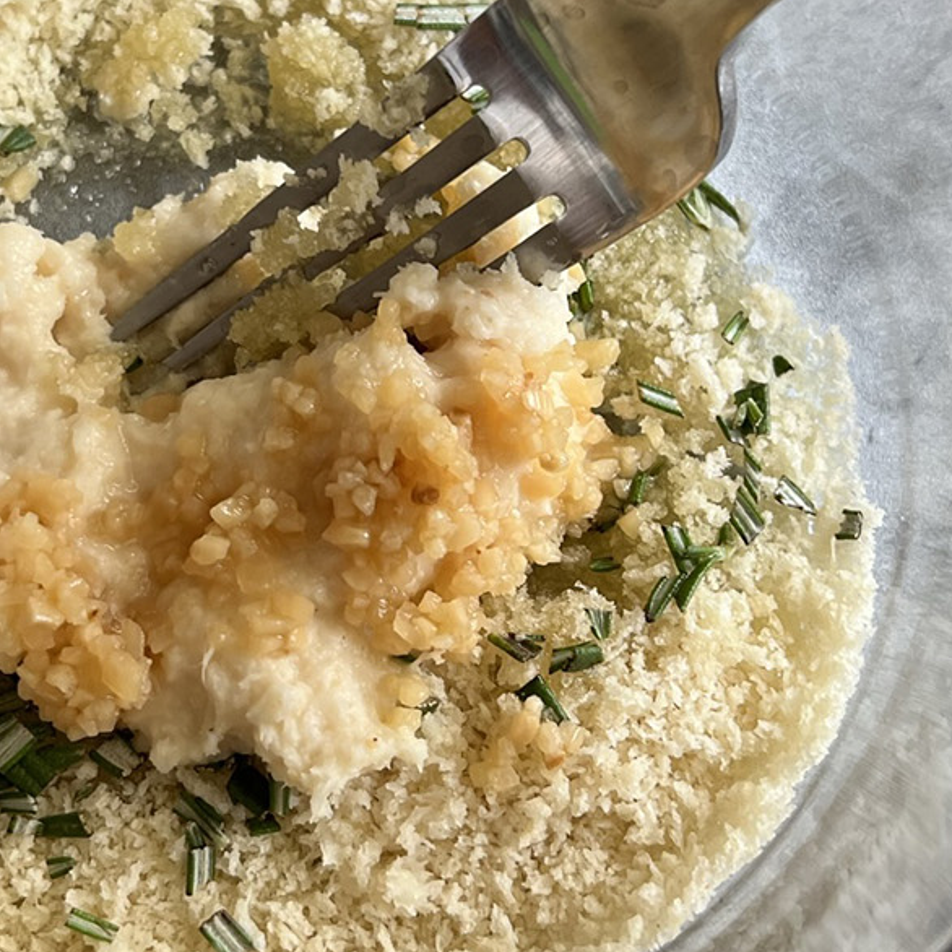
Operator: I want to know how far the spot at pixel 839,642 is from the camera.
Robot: approx. 31.8 centimetres
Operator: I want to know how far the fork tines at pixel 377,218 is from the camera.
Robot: approx. 30.9 centimetres
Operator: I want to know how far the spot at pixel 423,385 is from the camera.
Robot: approx. 29.0 centimetres
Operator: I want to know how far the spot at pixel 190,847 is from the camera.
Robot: approx. 31.0 centimetres
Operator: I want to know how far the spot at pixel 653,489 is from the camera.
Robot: approx. 32.0 centimetres
